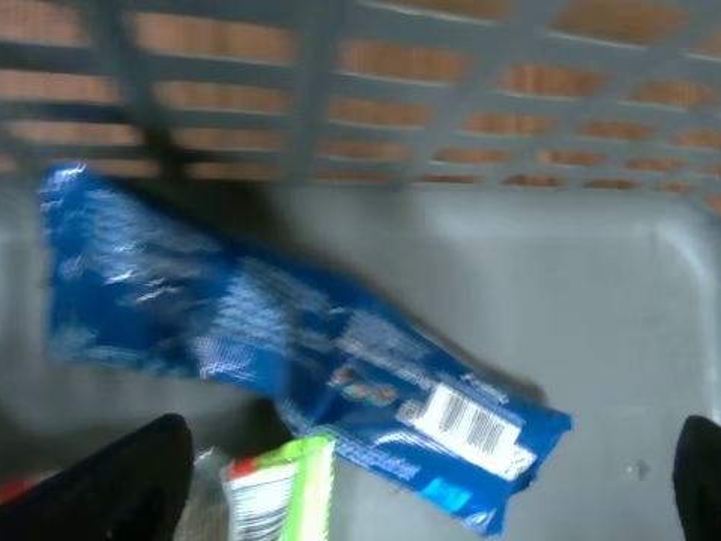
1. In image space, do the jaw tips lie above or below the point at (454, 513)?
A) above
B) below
A)
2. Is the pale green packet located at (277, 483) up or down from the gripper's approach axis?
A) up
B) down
B)
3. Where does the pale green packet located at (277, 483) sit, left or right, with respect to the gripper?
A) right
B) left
B)
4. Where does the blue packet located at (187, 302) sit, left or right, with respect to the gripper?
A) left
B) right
A)
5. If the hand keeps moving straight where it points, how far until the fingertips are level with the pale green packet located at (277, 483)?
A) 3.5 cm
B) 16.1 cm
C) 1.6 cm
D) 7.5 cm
A)
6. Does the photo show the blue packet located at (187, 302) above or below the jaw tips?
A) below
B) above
B)
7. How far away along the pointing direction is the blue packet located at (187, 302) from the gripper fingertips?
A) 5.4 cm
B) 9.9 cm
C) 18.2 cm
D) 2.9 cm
A)
